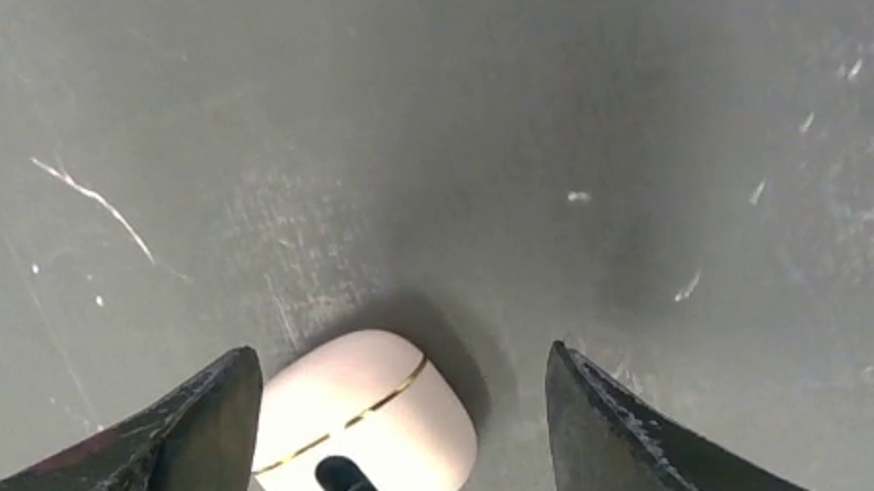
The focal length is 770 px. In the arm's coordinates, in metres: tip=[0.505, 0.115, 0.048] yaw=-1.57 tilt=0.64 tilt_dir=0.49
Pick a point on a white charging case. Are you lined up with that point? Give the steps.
White charging case: pixel (364, 449)
Where the gripper would land if lowered vertically: (443, 314)
Error right in the image ≈ -0.011 m
Error up in the image ≈ -0.024 m
Image right, in the arm's axes = (cos(yaw), sin(yaw)) = (cos(-1.57), sin(-1.57)) = (0.001, -1.000)
Image up, in the arm's axes = (-sin(yaw), cos(yaw)) = (1.000, 0.001)
Move = error right × image right + error up × image up = -0.011 × (0.001, -1.000) + (-0.024) × (1.000, 0.001) = (-0.024, 0.011) m
Target = tip + move = (0.505, 0.115) + (-0.024, 0.011) = (0.481, 0.126) m
Length of the move = √((-0.024)² + 0.011²) = 0.026 m
Lined up (within 0.02 m)? 0.026 ≥ 0.02, so no
